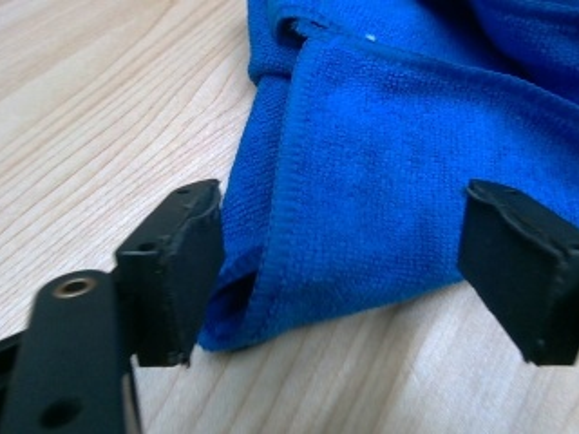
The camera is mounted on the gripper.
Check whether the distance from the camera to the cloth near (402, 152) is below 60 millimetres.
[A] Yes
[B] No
B

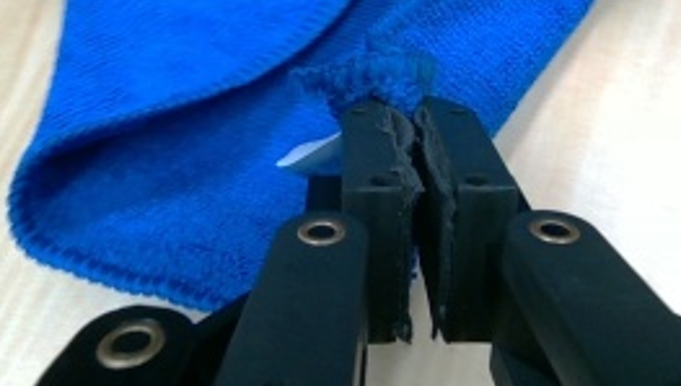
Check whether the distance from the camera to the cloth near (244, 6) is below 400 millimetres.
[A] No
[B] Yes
B

